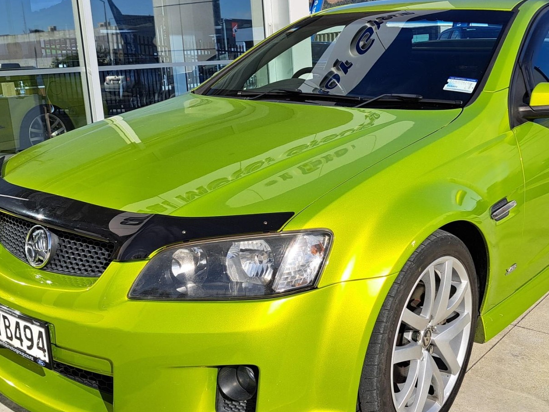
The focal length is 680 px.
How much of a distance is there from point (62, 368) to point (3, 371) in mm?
307

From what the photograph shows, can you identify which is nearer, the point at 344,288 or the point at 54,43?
the point at 344,288

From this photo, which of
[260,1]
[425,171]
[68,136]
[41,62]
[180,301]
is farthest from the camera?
[260,1]

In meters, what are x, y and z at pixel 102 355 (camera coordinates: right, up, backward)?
(-0.46, -0.40, -1.85)

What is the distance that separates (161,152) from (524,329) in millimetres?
1814

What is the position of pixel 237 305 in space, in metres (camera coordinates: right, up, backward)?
(-0.09, -0.25, -1.76)

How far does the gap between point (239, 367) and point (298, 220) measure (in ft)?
1.37

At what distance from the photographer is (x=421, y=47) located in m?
3.02

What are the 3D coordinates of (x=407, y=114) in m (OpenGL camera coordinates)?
(0.50, 0.35, -2.54)

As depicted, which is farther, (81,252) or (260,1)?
(260,1)

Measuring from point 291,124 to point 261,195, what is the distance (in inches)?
27.7

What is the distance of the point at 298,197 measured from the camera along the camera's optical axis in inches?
75.6

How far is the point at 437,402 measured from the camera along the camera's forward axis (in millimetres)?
2293

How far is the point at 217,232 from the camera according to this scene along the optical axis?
1836 millimetres

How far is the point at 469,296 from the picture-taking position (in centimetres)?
232

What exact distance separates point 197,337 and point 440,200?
864mm

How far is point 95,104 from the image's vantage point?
707cm

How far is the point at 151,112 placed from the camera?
10.5ft

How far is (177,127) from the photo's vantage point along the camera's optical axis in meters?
2.80

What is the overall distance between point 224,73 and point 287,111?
3.28ft

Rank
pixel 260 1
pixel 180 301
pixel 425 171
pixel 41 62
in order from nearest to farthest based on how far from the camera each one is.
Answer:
1. pixel 180 301
2. pixel 425 171
3. pixel 41 62
4. pixel 260 1

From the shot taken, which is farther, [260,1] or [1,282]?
[260,1]

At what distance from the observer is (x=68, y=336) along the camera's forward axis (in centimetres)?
190
